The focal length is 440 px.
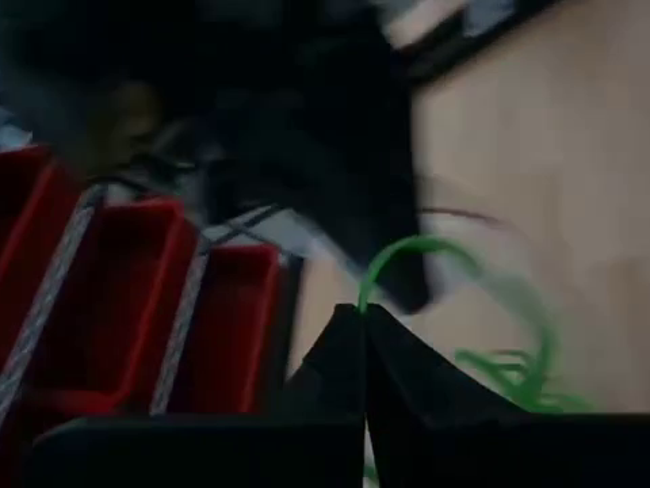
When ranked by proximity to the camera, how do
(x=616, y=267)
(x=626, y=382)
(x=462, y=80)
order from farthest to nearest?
1. (x=462, y=80)
2. (x=616, y=267)
3. (x=626, y=382)

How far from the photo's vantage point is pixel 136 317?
3.941ft

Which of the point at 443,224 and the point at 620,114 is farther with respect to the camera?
the point at 443,224

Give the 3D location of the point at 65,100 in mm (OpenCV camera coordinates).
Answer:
(-68, -37, 115)

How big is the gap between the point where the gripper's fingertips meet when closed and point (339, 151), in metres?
0.050

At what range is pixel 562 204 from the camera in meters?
0.350

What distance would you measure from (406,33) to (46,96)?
0.593 metres

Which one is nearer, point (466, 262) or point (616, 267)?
point (616, 267)

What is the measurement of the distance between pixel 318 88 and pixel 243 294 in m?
1.360

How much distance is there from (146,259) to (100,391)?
15.38 inches

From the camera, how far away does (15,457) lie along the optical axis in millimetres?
951

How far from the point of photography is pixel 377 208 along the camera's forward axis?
0.448 feet

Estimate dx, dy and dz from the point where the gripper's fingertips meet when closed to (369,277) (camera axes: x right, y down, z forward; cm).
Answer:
(0.3, -1.0, 3.0)

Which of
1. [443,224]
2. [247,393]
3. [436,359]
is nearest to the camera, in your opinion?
[436,359]

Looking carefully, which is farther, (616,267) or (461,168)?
(461,168)

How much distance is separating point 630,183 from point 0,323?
3.668 feet

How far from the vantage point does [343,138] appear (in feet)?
0.417

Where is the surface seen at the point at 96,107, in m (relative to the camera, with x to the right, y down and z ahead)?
(-0.064, -0.038, 0.122)

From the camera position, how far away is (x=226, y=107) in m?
0.130

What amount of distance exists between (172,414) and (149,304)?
0.293 m

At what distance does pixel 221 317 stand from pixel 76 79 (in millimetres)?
1307

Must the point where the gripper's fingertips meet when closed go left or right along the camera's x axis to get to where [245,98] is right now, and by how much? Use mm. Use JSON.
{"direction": "left", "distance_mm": 34}

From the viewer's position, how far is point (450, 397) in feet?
0.204

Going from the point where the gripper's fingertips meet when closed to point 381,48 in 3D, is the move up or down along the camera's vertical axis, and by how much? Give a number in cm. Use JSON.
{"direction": "up", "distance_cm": 7.6}

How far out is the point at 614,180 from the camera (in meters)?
0.325

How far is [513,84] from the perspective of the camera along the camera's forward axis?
441mm

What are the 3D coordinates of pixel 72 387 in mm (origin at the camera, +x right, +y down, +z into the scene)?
(-633, 358, 1091)
